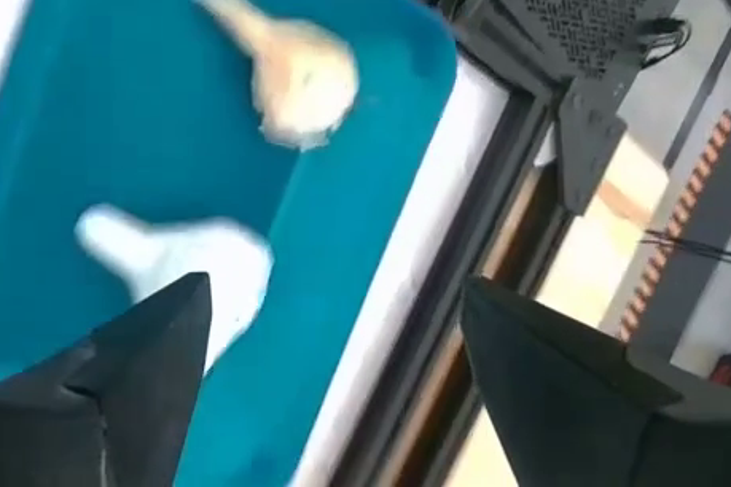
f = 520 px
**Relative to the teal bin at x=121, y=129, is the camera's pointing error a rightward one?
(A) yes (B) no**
A

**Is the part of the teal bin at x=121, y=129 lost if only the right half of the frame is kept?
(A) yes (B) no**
A

